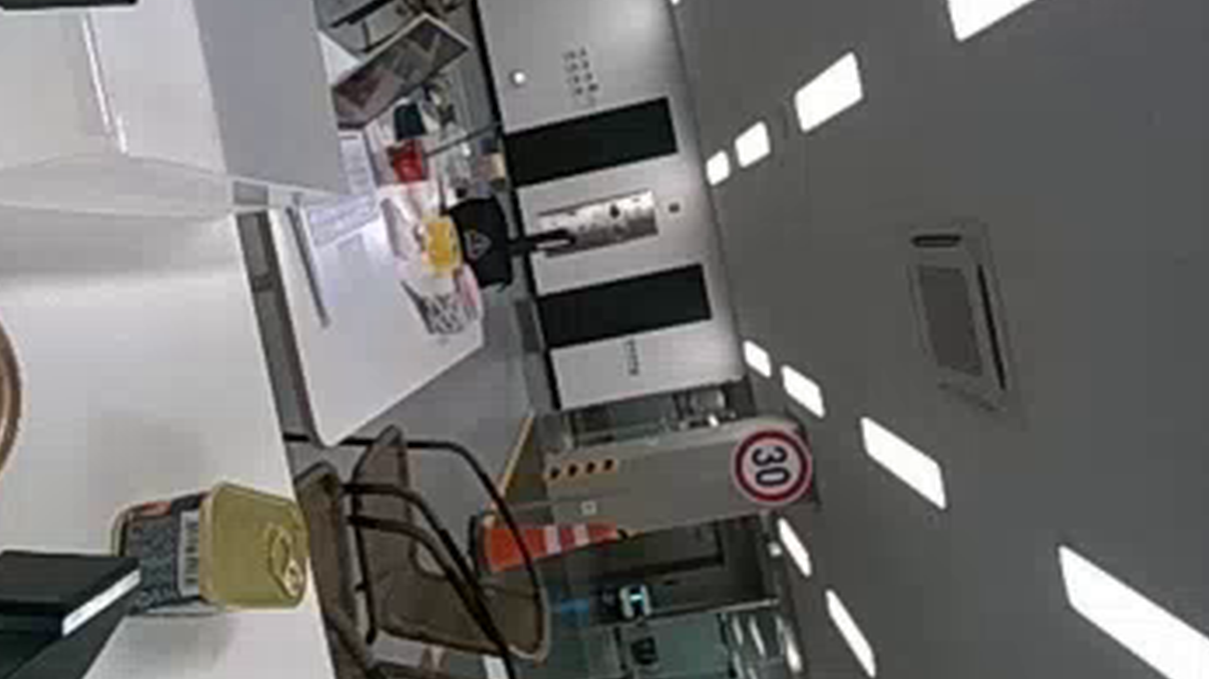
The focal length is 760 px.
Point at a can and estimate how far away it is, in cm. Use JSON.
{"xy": [217, 544], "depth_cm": 34.0}
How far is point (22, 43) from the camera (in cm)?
25.2
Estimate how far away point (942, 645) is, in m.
4.15
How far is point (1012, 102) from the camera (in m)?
2.81
